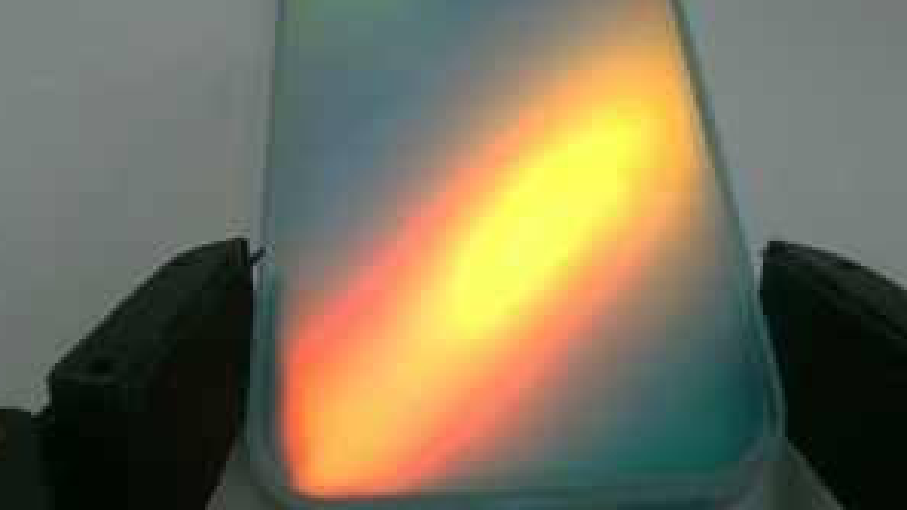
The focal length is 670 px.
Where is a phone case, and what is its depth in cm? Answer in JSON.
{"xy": [511, 352], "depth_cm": 8.8}
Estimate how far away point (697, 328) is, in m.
0.090
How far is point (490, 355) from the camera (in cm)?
8.8
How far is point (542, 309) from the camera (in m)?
0.091
